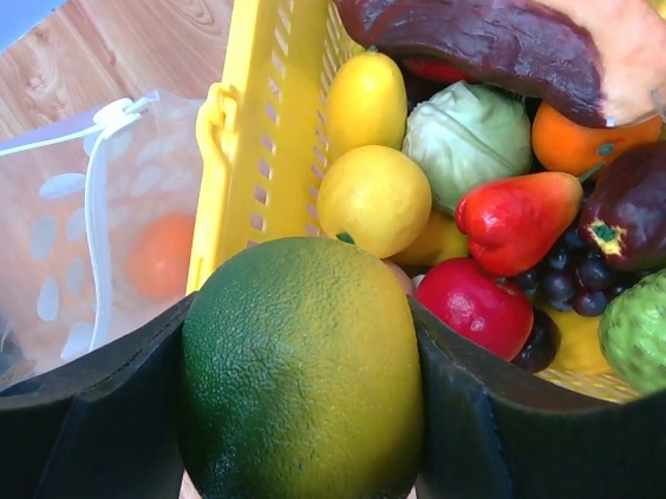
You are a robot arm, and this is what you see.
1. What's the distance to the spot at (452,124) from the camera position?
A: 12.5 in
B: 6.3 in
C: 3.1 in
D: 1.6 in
A
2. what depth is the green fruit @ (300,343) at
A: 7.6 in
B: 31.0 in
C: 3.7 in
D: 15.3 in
C
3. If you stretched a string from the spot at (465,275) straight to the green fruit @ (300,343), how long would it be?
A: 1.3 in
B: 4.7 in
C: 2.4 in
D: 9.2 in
D
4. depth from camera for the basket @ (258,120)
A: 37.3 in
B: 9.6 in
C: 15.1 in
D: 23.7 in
B
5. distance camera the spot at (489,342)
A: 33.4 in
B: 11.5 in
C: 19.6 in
B
